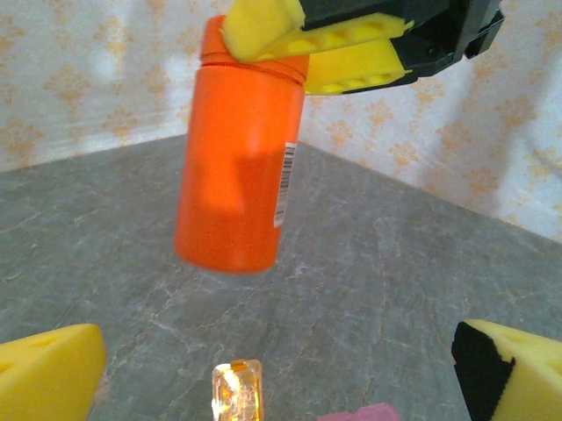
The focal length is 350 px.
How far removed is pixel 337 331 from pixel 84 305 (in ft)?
0.692

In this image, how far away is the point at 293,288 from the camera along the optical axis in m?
0.338

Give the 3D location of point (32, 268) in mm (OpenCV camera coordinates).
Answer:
(-214, 51, 301)

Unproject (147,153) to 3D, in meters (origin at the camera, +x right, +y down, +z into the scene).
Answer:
(-0.208, -0.092, 0.552)

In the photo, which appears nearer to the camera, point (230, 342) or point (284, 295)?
point (230, 342)

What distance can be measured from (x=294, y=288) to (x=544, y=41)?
525 mm

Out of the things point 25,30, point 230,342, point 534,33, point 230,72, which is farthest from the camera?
point 534,33

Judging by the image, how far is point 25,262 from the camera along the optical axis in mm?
306

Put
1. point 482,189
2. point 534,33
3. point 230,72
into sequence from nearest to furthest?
point 230,72 < point 534,33 < point 482,189

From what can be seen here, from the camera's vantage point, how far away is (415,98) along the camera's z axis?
0.625m

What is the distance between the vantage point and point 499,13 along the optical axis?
0.482 feet

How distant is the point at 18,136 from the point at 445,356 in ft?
1.782

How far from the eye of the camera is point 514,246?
0.491 m

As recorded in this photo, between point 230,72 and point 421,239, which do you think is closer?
point 230,72

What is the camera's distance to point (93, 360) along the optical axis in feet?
0.255

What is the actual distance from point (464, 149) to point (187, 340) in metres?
0.567

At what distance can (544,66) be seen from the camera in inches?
20.15

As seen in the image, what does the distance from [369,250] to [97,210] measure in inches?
12.67

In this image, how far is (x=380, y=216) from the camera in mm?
502

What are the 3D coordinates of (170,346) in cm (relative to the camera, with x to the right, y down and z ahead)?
(-8.0, 10.2, 25.9)

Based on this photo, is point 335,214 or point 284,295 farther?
point 335,214

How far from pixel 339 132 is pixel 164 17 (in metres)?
0.390

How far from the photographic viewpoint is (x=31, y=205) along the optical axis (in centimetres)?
37.9
